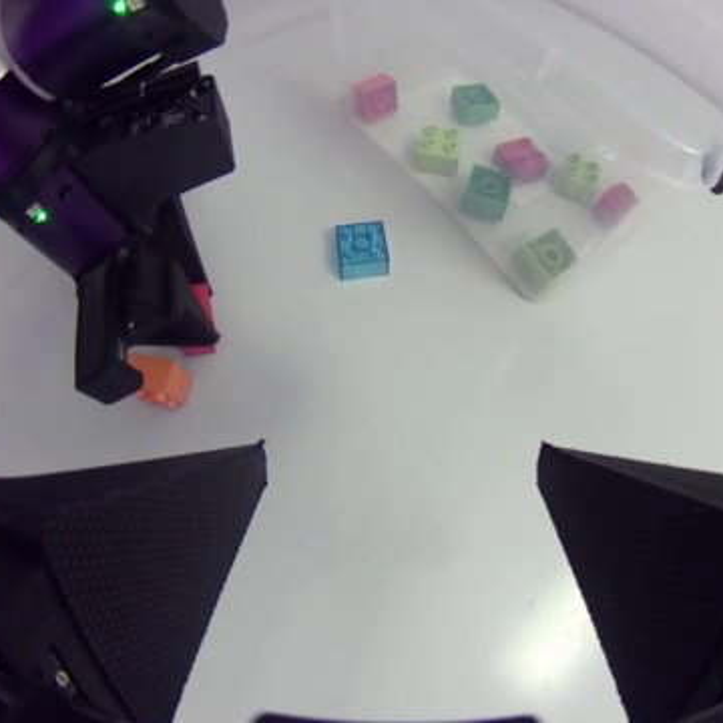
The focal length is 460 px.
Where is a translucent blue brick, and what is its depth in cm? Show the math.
Pixel: (360, 237)
Edge pixels: (359, 223), (365, 279)
Size in pixels = sqrt((365 - 359)^2 + (279 - 223)^2) = 56 px
Real size ≈ 3.7 cm
Depth = focal length * real size / size in pixels = 460 * 3.7 / 56 = 30.4 cm
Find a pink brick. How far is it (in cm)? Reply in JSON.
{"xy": [517, 157], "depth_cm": 21.5}
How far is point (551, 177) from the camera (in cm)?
20.3
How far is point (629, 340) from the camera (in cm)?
29.5
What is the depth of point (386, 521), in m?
0.240
